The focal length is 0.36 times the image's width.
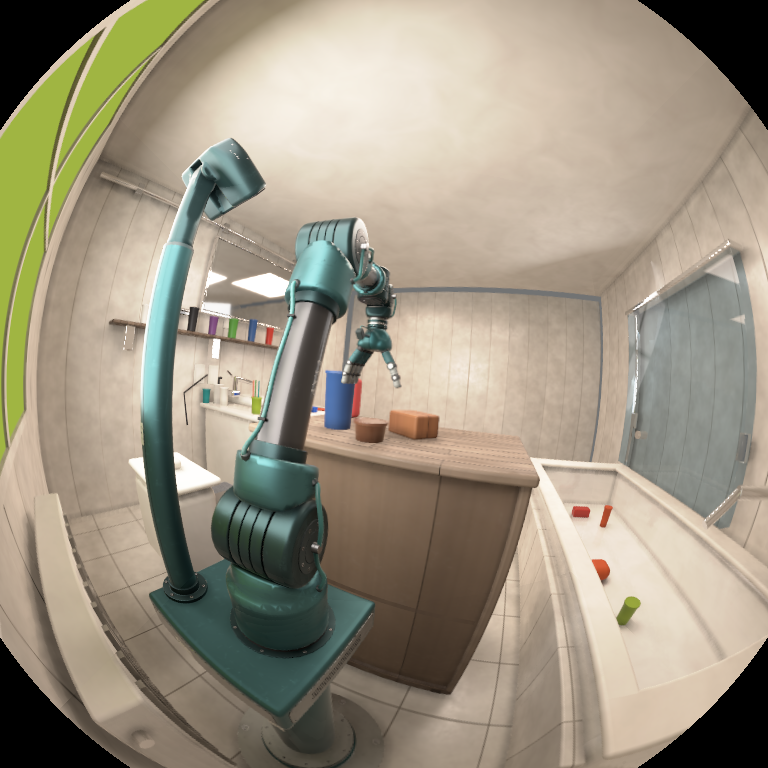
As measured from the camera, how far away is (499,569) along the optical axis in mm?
561

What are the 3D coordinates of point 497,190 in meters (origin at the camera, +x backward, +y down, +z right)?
(-1.609, -1.454, 0.853)

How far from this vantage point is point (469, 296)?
4078mm

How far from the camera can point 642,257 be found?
168.3 centimetres

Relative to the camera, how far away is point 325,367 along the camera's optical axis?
408.5 centimetres

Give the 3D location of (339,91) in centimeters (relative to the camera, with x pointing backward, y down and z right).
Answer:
(-85.6, -153.5, -23.3)

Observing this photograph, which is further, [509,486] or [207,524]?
[207,524]

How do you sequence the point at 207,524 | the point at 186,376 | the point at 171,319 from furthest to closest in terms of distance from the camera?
the point at 186,376 > the point at 207,524 > the point at 171,319

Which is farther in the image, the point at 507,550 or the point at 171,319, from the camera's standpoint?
the point at 507,550

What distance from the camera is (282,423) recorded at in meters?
0.31

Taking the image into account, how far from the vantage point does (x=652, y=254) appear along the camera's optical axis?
1.49 metres

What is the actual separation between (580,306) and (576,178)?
9.088ft

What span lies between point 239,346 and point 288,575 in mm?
2779

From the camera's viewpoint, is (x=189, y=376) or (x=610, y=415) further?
(x=610, y=415)

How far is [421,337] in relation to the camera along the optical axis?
172.25 inches

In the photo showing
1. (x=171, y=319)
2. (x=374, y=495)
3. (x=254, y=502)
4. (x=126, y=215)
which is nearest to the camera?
(x=254, y=502)

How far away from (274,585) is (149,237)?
2.56m

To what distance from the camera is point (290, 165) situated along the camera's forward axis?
149.0 centimetres

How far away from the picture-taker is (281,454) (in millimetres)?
300

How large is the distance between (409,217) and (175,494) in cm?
259.2

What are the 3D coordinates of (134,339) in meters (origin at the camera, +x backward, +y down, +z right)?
(-1.518, -0.346, -1.938)

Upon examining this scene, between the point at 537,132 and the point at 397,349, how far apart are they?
12.307ft

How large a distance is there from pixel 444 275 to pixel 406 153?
7.451 feet
